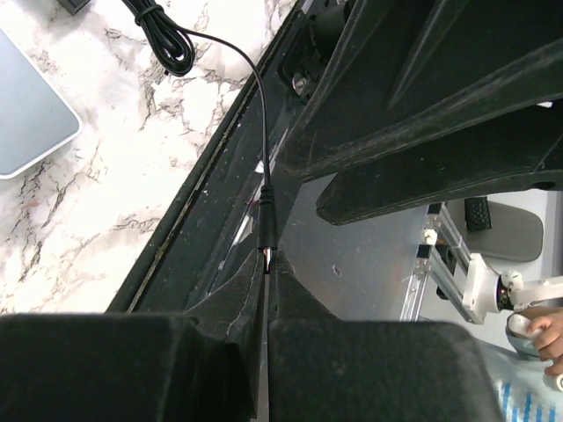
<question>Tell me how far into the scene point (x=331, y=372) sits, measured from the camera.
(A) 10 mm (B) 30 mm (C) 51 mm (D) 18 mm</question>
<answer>B</answer>
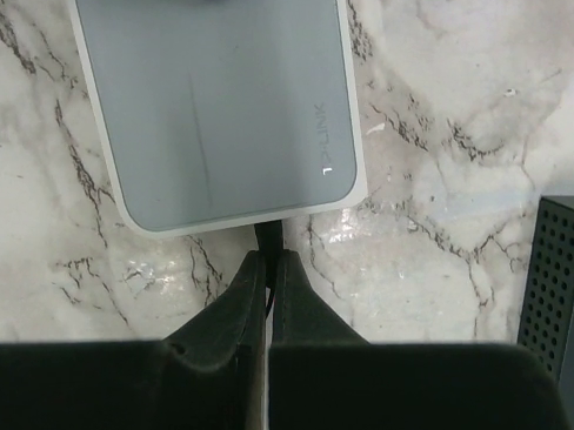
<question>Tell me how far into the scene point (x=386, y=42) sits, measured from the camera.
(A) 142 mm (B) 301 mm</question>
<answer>A</answer>
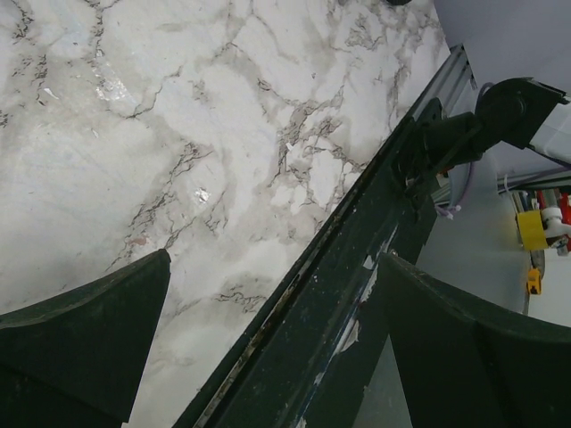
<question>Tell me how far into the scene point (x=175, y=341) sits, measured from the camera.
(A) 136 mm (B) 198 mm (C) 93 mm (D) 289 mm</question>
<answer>B</answer>
